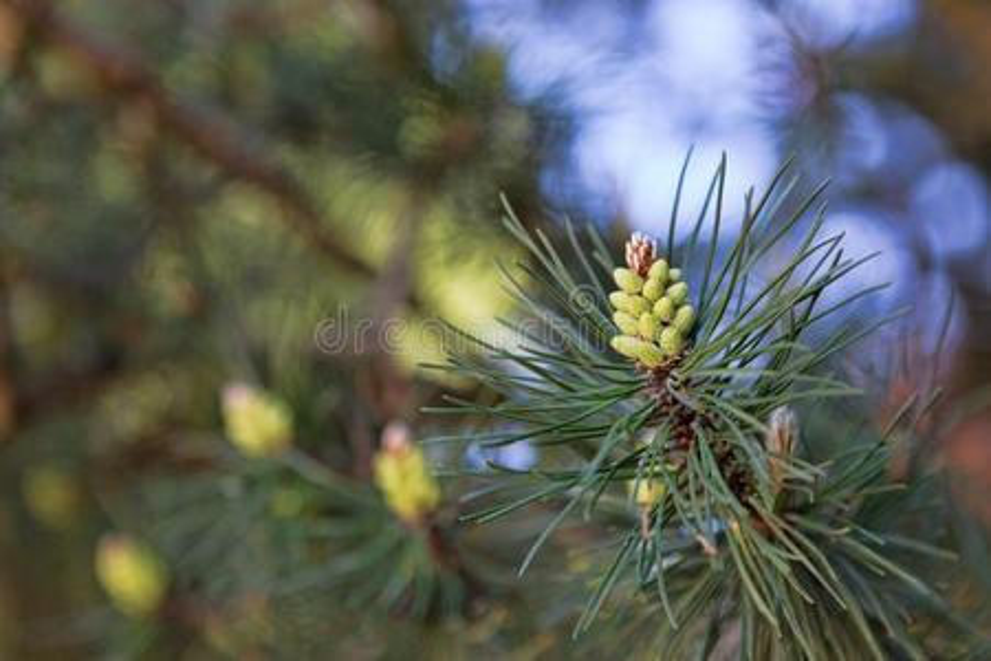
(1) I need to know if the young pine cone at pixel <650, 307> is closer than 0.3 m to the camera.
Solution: no
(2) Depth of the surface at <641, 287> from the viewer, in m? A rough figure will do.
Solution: about 0.42 m
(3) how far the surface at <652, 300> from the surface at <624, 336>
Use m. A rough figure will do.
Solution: about 0.01 m
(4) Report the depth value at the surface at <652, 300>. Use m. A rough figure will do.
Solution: about 0.42 m
